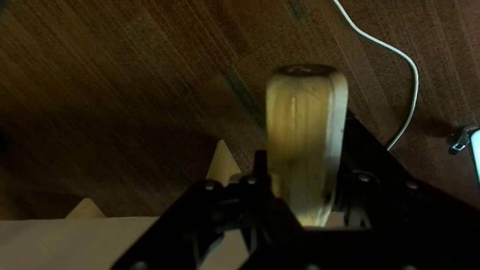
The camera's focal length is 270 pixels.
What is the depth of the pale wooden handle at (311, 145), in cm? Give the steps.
Real span: about 3.5 cm
Edge pixels: (267, 141), (341, 148)
Span in the image = sqrt((341 - 267)^2 + (148 - 141)^2) = 74 px
Distance from the camera = focal length * real span / span in the image = 270 * 3.5 / 74 = 12.8 cm
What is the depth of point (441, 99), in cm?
101.3
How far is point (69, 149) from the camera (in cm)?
110.6
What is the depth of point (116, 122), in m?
1.057
